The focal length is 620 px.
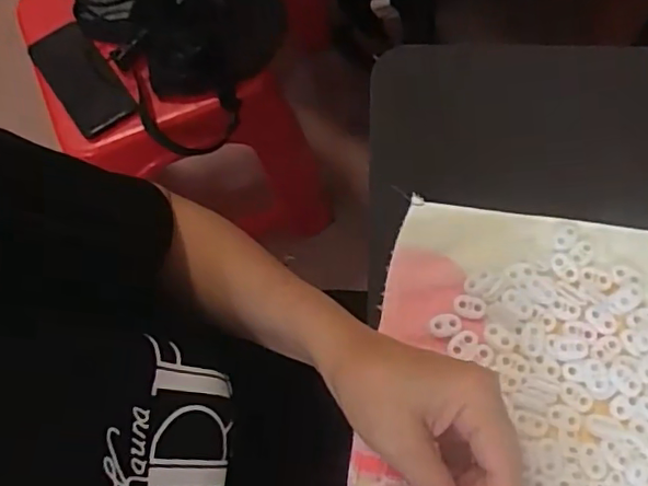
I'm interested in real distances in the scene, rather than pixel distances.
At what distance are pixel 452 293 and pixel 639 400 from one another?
5.26 inches

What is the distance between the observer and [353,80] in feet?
4.486

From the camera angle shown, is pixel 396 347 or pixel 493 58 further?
pixel 493 58

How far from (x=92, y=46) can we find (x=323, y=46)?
58.5 centimetres

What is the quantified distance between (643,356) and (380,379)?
193 millimetres

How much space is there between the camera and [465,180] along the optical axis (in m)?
0.581

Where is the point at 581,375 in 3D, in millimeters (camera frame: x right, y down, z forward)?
(168, 86, 400)

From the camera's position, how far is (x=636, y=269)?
420 millimetres

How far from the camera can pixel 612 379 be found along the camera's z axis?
0.397 metres

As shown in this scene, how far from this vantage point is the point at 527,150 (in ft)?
1.804

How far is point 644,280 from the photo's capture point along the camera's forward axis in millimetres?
416

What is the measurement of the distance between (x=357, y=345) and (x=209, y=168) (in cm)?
61.1

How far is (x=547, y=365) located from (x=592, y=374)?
0.091 feet

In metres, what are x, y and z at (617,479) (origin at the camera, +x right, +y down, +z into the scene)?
(0.182, 0.147, 0.382)

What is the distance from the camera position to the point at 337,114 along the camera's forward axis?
146.7cm

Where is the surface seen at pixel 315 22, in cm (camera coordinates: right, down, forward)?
(-1.7, -44.4, 124.1)

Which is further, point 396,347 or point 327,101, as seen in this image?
point 327,101

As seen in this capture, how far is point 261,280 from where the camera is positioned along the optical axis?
1.301 ft

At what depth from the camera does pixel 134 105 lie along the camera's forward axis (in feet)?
2.705

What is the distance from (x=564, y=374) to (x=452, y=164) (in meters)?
0.236

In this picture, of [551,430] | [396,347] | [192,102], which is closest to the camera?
[396,347]

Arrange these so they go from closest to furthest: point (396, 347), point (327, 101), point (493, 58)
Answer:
1. point (396, 347)
2. point (493, 58)
3. point (327, 101)
